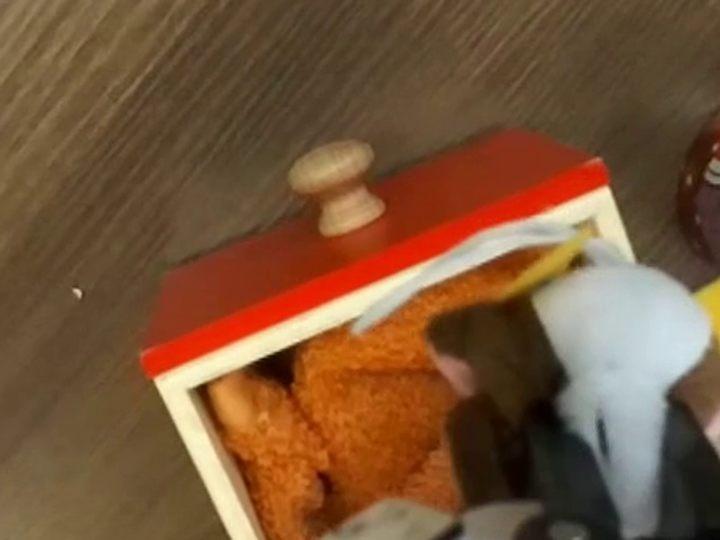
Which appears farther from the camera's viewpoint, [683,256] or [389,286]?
[683,256]

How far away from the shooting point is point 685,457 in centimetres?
14.8

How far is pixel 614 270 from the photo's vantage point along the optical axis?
17.5 centimetres

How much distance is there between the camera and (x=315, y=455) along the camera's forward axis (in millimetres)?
293

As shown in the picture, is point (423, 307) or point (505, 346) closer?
point (505, 346)

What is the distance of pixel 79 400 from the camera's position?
14.98 inches

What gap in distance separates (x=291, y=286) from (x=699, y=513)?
0.16m

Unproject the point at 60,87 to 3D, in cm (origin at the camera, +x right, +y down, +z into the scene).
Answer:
(-8.7, -5.3, 35.5)

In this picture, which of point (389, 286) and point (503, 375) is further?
point (389, 286)

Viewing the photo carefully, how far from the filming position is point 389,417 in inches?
11.66

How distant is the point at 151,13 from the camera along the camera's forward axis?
0.35m

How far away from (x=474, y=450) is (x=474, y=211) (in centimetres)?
11.9

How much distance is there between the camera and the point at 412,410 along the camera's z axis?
0.30 m

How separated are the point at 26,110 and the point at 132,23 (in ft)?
0.13

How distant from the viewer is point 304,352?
294 mm

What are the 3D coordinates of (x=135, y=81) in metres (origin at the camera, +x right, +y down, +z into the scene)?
(-0.065, -0.055, 0.357)

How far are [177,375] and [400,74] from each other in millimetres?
132

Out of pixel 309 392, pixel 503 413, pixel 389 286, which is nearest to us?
pixel 503 413

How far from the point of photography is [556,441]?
15.2 cm

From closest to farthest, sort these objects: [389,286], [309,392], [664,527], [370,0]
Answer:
[664,527]
[389,286]
[309,392]
[370,0]

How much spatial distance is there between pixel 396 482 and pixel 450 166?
9.3 centimetres

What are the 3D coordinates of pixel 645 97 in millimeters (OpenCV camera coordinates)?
(89, -54, 369)

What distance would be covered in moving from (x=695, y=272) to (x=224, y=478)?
18.4 cm
